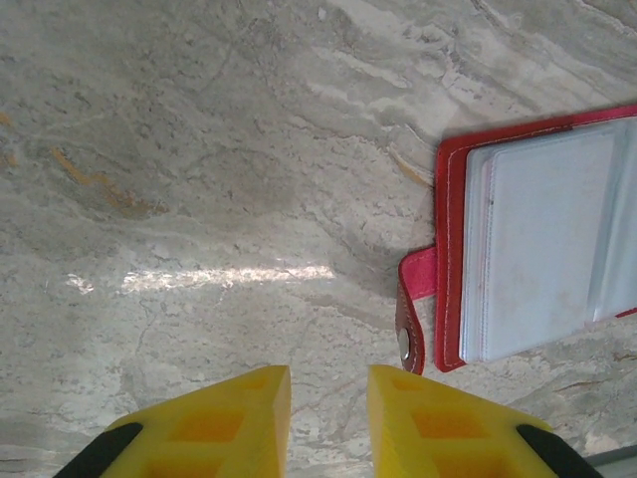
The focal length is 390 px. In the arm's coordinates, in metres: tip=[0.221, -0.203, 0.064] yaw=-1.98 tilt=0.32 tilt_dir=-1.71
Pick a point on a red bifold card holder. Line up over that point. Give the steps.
Red bifold card holder: at (531, 261)
Going straight down, the gripper lands at: (283, 287)
Gap right in the image ≈ 0.101 m
Gap up in the image ≈ 0.000 m
Image right, in the arm's axes = (cos(yaw), sin(yaw)) = (cos(-1.98), sin(-1.98)) = (-0.398, -0.917)
Image up, in the arm's axes = (-sin(yaw), cos(yaw)) = (0.917, -0.398)
Move = gap right × image right + gap up × image up = 0.101 × (-0.398, -0.917) + 0.000 × (0.917, -0.398) = (-0.040, -0.093) m
Target = tip + move = (0.221, -0.203) + (-0.040, -0.093) = (0.181, -0.296) m
Distance to move = √((-0.040)² + (-0.093)²) = 0.101 m
Lined up before moving (within 0.02 m)? 0.101 ≥ 0.02, so no
